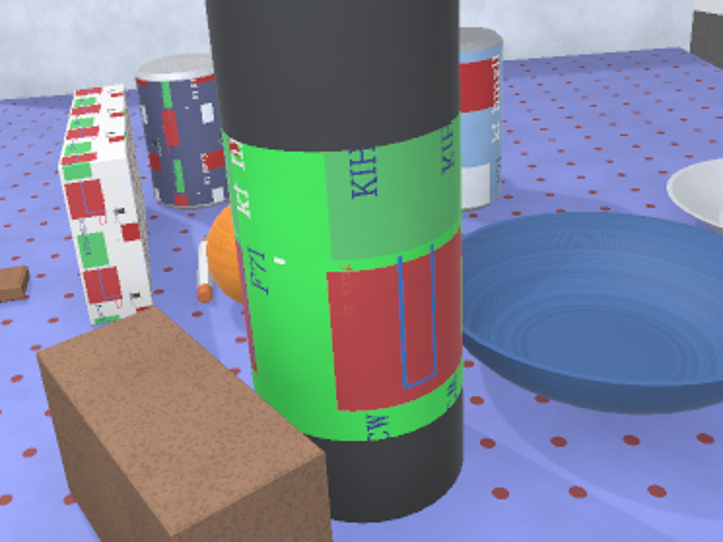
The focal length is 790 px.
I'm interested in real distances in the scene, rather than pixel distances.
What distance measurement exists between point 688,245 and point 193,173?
1.115ft

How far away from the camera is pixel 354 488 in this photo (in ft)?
1.042

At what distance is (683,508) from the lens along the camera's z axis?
331 mm

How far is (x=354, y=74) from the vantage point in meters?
0.241

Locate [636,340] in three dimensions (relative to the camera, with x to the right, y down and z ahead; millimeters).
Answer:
(135, 33, 424)

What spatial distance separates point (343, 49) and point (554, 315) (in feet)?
0.828

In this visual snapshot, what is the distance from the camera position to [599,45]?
0.965 m

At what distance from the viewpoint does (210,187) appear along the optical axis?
1.979ft

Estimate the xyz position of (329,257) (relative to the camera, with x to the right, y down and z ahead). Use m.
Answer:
(-0.012, -0.005, 0.271)

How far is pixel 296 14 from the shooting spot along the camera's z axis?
0.232 metres

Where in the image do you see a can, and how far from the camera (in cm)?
[183,131], 57.7 cm

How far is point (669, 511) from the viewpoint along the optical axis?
1.080 ft

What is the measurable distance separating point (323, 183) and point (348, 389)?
81 mm

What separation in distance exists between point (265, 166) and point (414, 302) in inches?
2.84

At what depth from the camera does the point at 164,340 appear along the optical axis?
31.3 cm
